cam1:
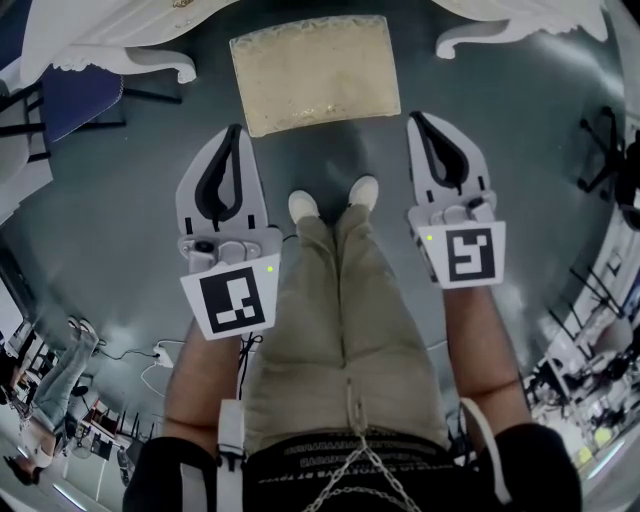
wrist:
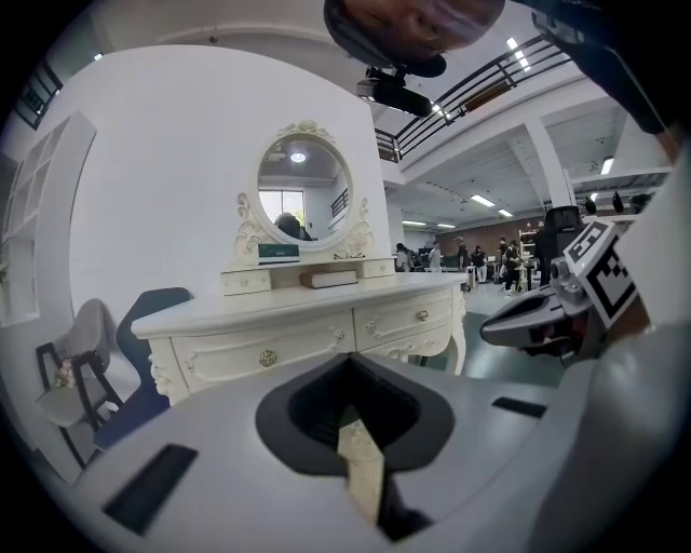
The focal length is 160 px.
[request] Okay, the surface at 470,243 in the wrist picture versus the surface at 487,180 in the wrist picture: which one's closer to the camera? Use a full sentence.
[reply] In the comparison between the surface at 470,243 in the wrist picture and the surface at 487,180 in the wrist picture, the closer to the camera is the surface at 487,180 in the wrist picture.
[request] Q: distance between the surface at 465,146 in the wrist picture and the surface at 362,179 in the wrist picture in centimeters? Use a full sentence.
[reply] The surface at 465,146 in the wrist picture and the surface at 362,179 in the wrist picture are 222 cm apart.
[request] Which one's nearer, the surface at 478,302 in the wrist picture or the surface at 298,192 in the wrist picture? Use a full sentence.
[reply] Between the surface at 298,192 in the wrist picture and the surface at 478,302 in the wrist picture, the nearer to the camera turns out to be the surface at 298,192 in the wrist picture.
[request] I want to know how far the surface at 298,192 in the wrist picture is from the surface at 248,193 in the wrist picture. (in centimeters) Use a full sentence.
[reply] The vector from the surface at 298,192 in the wrist picture to the surface at 248,193 in the wrist picture has a length of 18 cm.
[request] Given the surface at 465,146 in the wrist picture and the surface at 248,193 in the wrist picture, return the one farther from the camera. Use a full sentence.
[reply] Of the surface at 465,146 in the wrist picture and the surface at 248,193 in the wrist picture, the one farther from the camera is the surface at 465,146 in the wrist picture.
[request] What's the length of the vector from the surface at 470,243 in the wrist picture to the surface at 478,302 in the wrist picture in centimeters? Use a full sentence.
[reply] From the surface at 470,243 in the wrist picture to the surface at 478,302 in the wrist picture it is 304 cm.
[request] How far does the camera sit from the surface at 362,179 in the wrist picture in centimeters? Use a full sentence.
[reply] The surface at 362,179 in the wrist picture is at a depth of 66 cm.
